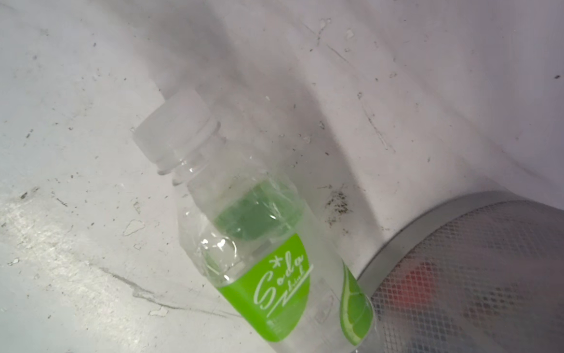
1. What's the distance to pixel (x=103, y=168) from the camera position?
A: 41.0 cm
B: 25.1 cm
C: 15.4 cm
C: 15.4 cm
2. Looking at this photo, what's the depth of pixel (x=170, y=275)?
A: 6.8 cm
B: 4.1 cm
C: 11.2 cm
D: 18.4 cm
D: 18.4 cm
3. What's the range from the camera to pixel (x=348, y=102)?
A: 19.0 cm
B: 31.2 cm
A: 19.0 cm
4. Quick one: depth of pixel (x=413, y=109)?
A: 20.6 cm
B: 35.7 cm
A: 20.6 cm
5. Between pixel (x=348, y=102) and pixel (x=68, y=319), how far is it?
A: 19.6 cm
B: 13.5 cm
A: 19.6 cm
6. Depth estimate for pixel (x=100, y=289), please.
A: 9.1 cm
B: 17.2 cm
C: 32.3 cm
B: 17.2 cm
